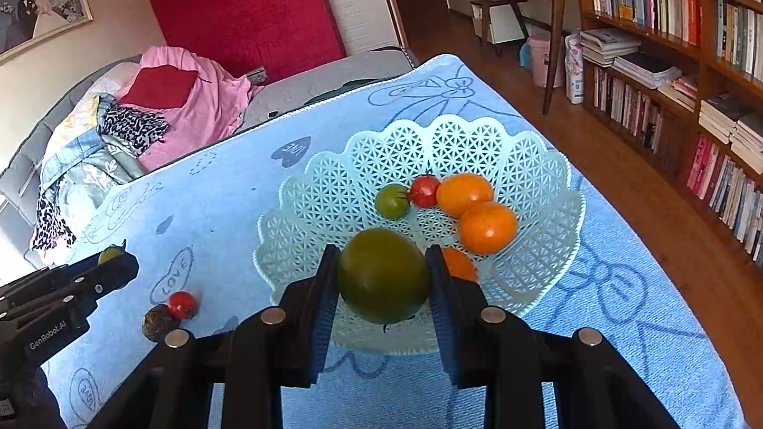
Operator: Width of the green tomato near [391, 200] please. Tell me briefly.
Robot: Approximately 1.1 inches.
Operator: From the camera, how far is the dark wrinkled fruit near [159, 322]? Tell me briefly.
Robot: 8.7 inches, roughly.
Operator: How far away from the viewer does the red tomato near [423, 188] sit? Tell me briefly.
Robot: Approximately 10.2 inches.
